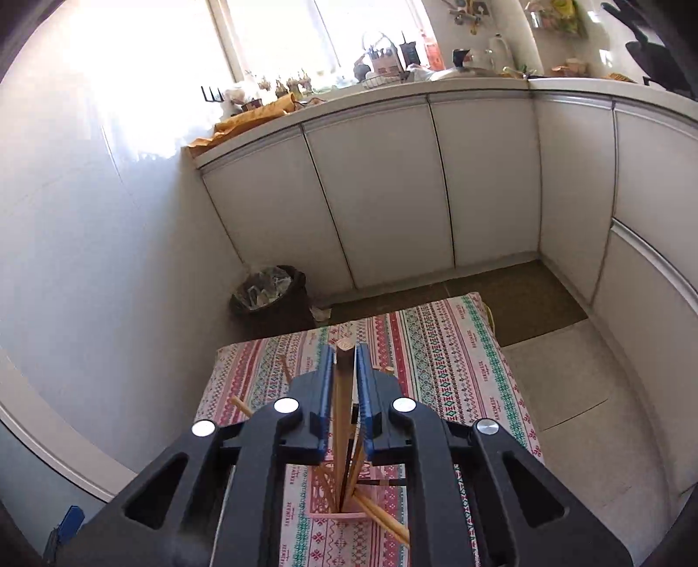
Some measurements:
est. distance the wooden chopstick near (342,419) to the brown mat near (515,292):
1.005 metres.
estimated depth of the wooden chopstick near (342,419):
0.127 metres.
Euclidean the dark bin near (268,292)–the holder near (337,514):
0.805 metres.
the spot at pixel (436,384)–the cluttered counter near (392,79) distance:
1.187 metres.
